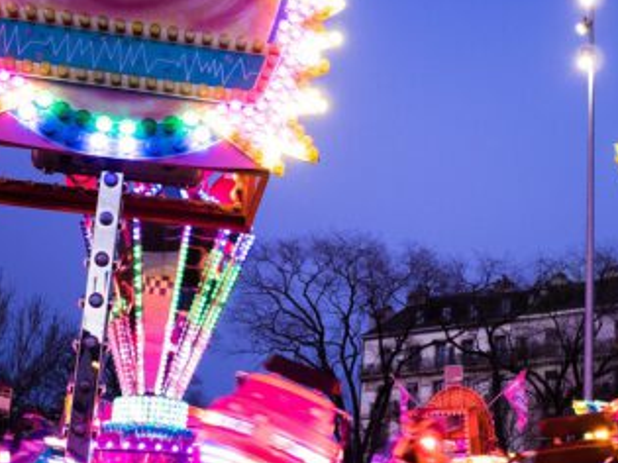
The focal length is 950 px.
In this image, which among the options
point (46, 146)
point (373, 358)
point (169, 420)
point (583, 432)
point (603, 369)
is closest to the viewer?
point (46, 146)

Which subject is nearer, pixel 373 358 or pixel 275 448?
pixel 275 448

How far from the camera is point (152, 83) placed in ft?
21.2

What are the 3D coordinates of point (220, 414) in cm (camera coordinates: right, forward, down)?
(-92, 1037, 196)

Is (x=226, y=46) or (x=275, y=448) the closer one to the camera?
(x=226, y=46)

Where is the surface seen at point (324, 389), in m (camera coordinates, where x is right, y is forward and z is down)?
(0.20, 11.37, 1.87)

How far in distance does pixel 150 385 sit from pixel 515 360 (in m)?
20.8

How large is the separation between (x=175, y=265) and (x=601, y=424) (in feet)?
37.4

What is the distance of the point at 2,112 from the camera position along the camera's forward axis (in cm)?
622

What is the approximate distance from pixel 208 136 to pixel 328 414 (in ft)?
16.5

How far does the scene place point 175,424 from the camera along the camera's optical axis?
18165 millimetres

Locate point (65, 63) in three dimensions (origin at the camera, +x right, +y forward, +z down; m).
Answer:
(-1.57, 6.44, -1.10)

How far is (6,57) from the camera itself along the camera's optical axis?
6436 mm

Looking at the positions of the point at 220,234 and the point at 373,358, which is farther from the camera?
the point at 373,358

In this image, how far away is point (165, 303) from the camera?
19.2 meters

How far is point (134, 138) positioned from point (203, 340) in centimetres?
1368

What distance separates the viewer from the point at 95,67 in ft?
21.2

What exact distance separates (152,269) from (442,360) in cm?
4209

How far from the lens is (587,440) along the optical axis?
913 cm

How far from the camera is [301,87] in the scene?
707cm

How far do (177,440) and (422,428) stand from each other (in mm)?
6118

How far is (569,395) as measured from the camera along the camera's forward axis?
34816 mm

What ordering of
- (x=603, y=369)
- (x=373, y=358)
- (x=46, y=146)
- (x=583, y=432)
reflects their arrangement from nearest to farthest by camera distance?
1. (x=46, y=146)
2. (x=583, y=432)
3. (x=603, y=369)
4. (x=373, y=358)
